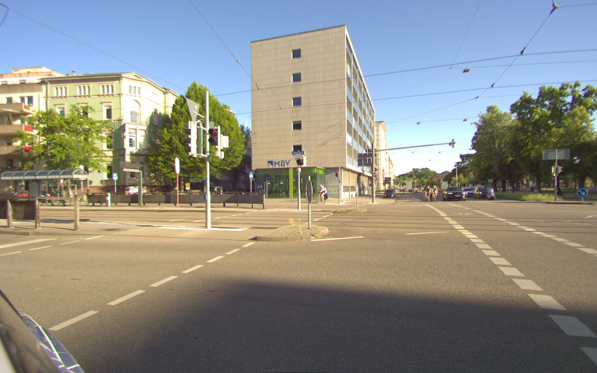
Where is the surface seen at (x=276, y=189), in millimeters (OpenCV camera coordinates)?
(-2599, 506, 45529)

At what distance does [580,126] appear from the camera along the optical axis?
3777 cm

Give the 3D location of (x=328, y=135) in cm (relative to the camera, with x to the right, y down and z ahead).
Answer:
(476, -662, 4215)

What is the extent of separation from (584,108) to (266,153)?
40419 millimetres

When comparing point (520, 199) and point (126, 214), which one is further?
point (520, 199)

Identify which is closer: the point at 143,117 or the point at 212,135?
the point at 212,135

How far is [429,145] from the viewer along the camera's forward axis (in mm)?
31573

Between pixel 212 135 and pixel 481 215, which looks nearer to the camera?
pixel 212 135

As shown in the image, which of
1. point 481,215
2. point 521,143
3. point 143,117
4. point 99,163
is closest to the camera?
point 481,215

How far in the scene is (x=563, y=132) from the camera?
131 feet

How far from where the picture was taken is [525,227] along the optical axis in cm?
1018

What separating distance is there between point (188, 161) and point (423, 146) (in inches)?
1069

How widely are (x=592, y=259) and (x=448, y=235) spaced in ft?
9.76

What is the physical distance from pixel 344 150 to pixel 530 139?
102 ft

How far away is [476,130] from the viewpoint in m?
71.5

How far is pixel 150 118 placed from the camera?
145ft

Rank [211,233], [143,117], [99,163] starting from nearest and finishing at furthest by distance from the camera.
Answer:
[211,233] < [99,163] < [143,117]

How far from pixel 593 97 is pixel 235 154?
52246mm

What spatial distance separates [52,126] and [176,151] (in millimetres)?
14201

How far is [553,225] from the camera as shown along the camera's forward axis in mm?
10418

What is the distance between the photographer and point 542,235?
8141mm

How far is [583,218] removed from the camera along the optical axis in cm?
1244

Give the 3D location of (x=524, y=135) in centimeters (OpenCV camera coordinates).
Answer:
(3641, -775, 4904)
